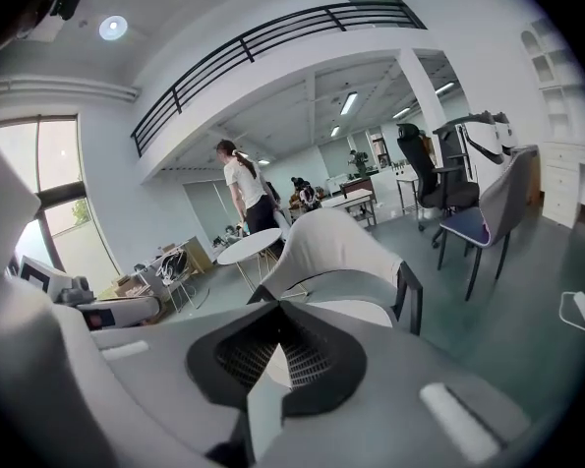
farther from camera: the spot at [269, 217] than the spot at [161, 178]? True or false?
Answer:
False
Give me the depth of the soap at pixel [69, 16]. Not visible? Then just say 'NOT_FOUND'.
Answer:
NOT_FOUND
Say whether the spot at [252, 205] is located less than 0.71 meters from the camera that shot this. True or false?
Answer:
False
